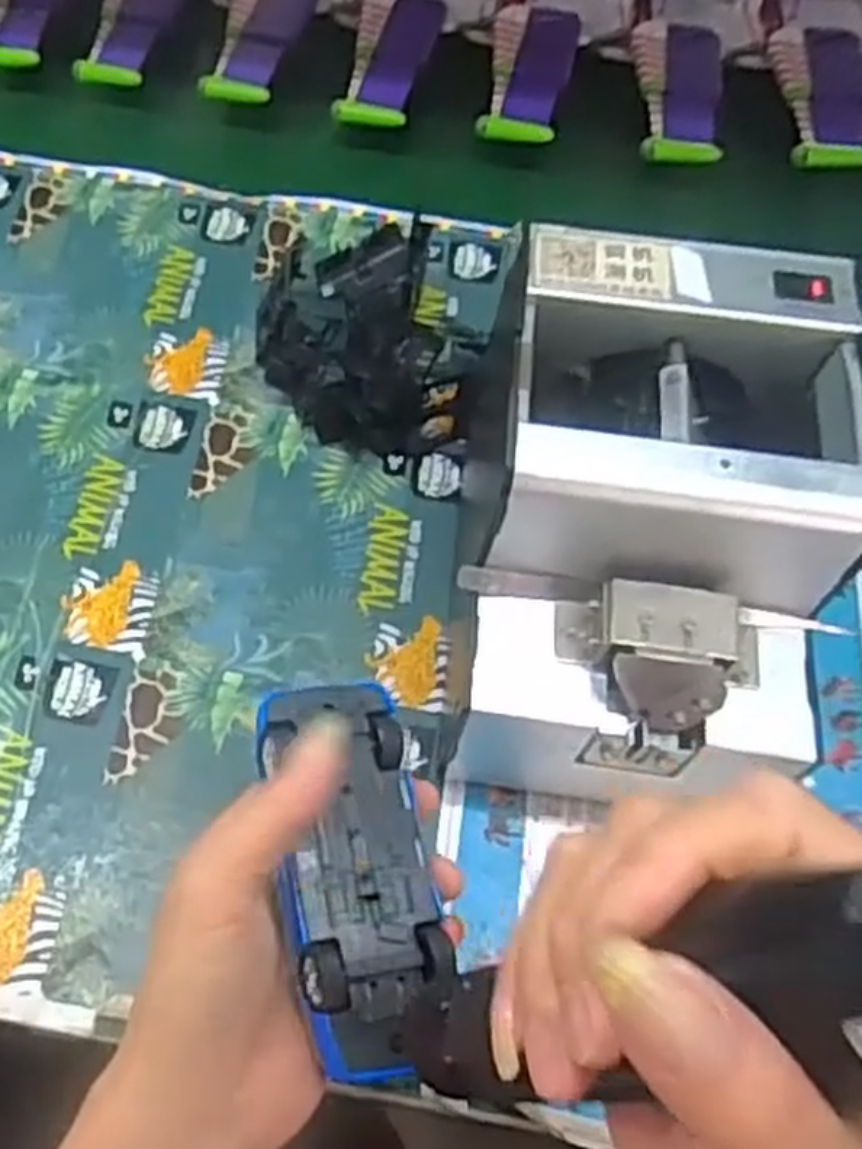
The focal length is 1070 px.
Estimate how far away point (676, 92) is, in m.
0.63
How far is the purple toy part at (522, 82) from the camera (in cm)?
64.4
